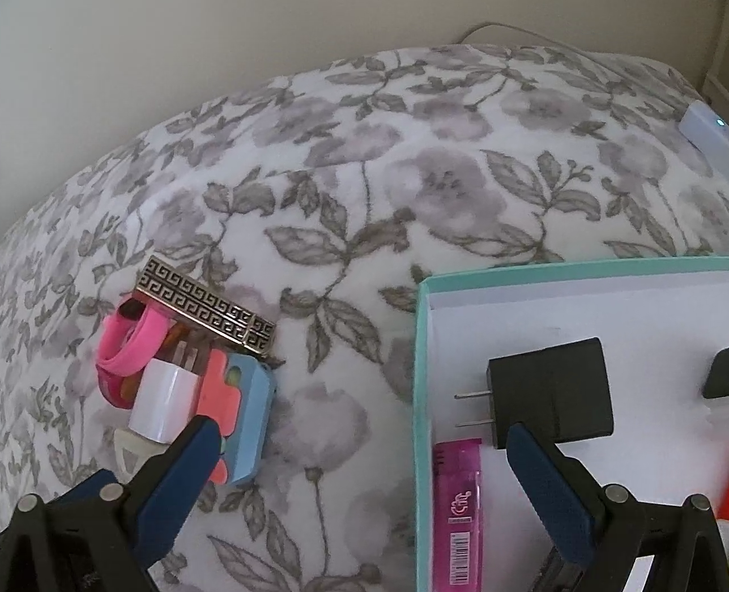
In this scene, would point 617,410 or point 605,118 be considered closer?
point 617,410

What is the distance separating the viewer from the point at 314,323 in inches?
7.48

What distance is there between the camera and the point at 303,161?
0.805ft

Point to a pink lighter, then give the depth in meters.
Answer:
[460,518], 0.121 meters

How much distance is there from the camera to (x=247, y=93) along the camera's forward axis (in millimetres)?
321

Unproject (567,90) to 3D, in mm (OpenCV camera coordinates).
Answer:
(175, -181, 227)

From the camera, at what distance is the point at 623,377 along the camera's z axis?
0.446 feet

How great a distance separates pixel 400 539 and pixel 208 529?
0.111 meters

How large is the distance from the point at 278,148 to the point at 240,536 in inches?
10.81

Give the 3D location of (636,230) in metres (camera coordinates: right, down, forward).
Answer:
(0.171, -0.044, 0.167)

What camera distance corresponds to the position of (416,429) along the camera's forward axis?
128 mm

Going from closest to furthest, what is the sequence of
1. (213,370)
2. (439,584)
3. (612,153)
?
(439,584) < (213,370) < (612,153)

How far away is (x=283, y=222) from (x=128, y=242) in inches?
6.60

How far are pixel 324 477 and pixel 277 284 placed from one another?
0.114 metres

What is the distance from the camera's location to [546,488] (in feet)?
0.246

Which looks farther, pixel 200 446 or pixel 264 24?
pixel 264 24

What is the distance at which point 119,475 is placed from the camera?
176 mm

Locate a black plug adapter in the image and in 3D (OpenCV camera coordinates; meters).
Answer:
[552,393], at (0.074, 0.037, 0.119)

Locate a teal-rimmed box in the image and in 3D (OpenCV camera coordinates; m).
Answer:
(420, 370), at (0.023, 0.030, 0.137)

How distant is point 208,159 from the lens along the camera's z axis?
282mm
